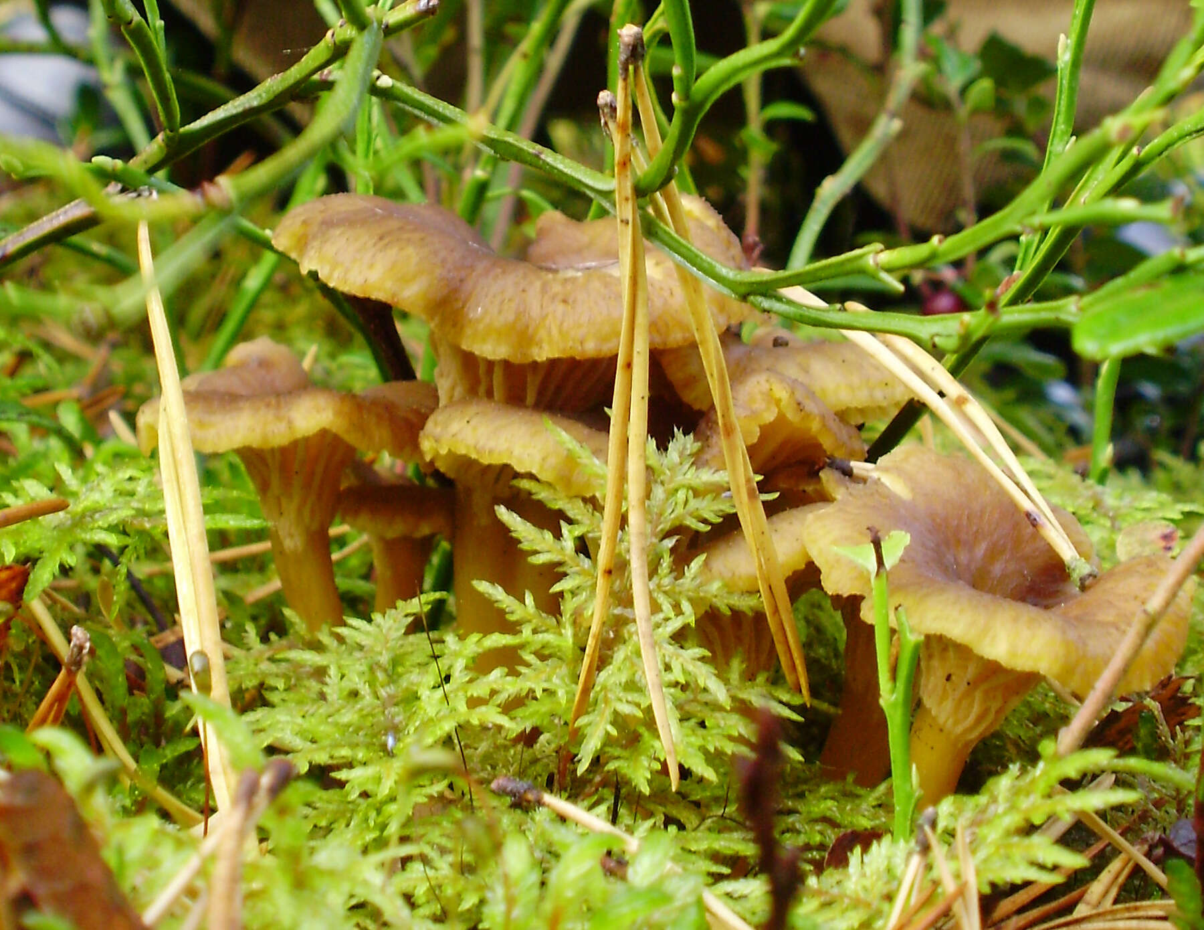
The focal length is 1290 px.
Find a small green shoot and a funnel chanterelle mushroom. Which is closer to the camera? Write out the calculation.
Small green shoot: at (897, 676), depth ~ 9.7 cm
Funnel chanterelle mushroom: at (504, 296), depth ~ 11.8 cm
Comparison: 9.7 < 11.8
Answer: small green shoot
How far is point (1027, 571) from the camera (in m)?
0.123
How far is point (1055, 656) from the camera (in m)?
0.099
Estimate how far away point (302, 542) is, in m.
0.143
